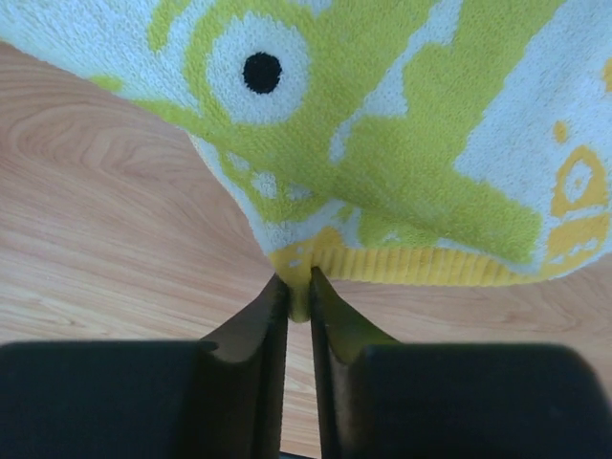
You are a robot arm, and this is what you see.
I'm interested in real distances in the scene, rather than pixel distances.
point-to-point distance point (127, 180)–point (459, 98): 107 mm
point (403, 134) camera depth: 94 mm
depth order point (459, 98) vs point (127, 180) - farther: Point (127, 180)
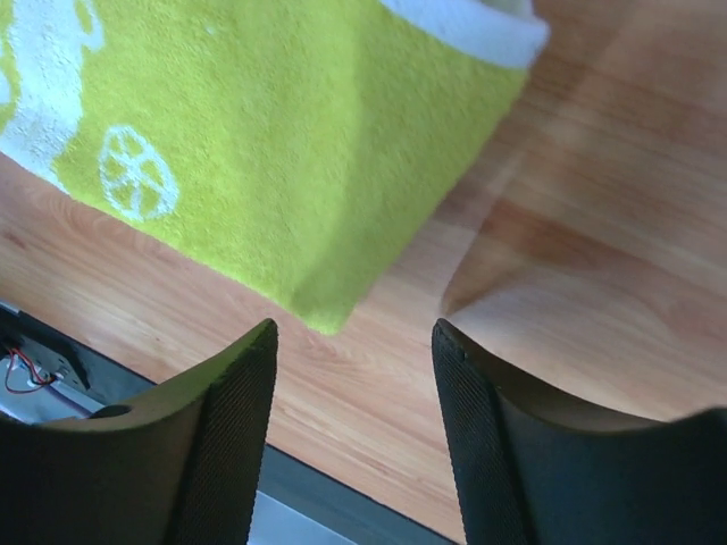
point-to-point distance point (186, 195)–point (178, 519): 97 mm
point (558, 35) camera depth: 83 mm
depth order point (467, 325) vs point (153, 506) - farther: Point (467, 325)
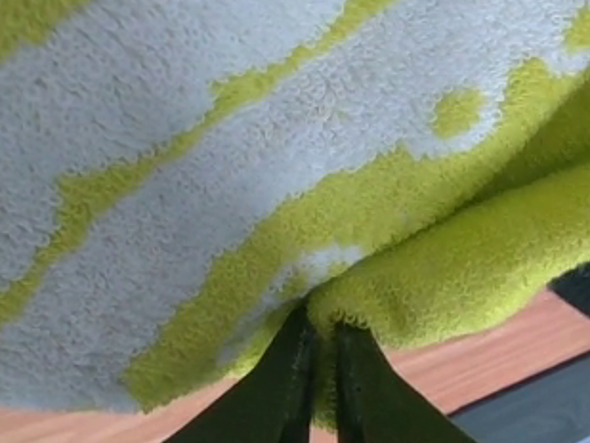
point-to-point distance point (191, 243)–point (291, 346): 24 mm
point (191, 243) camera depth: 105 mm
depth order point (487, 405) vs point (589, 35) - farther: Point (487, 405)
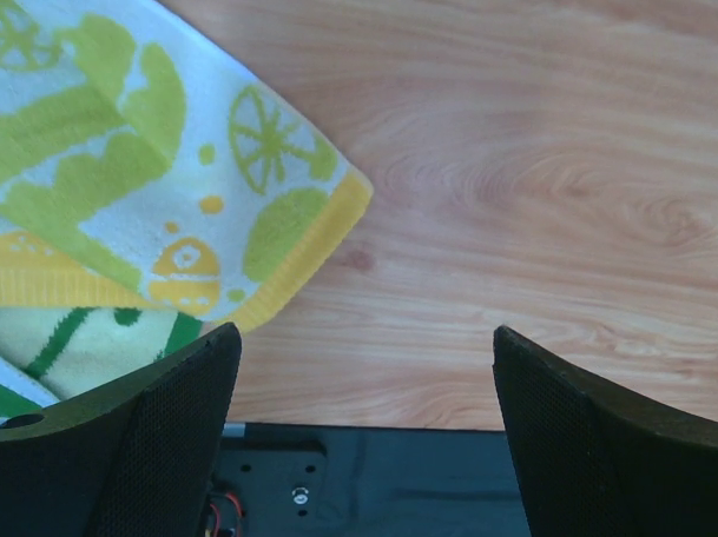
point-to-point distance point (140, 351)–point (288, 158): 129 mm
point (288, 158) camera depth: 217 mm
